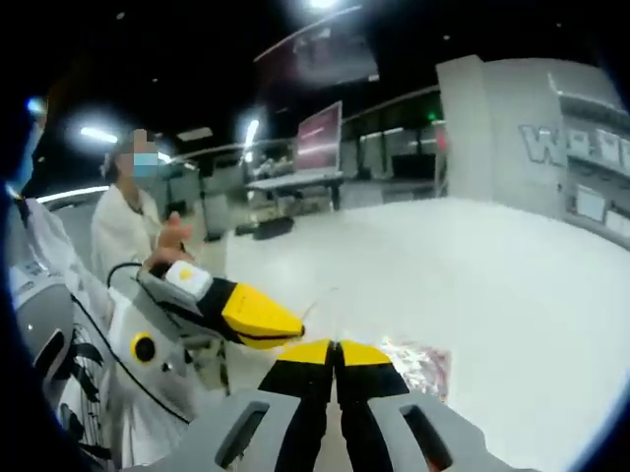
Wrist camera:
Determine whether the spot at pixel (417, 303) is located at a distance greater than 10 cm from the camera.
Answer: Yep.
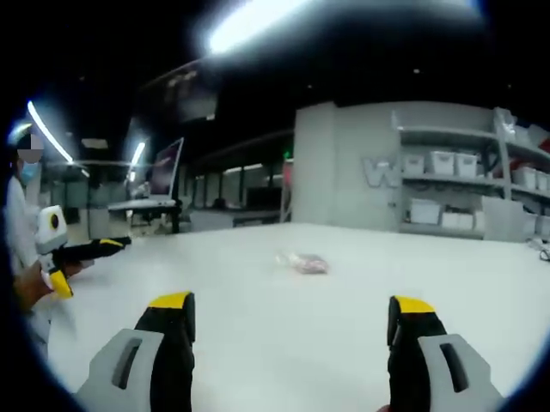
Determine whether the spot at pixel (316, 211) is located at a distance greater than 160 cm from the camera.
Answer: Yep.
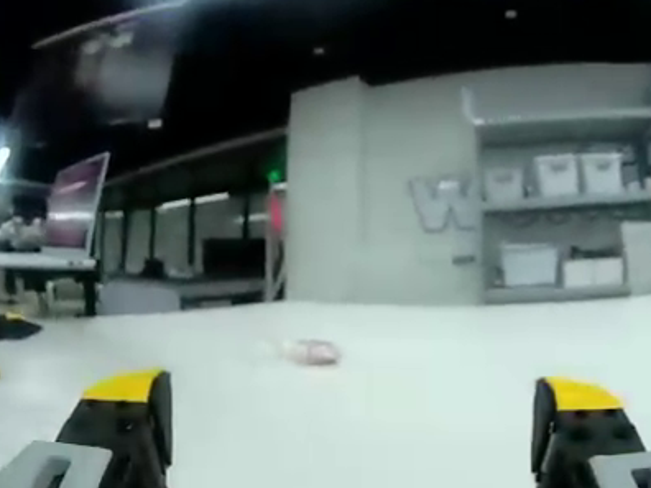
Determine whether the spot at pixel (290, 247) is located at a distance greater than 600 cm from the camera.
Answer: Nope.
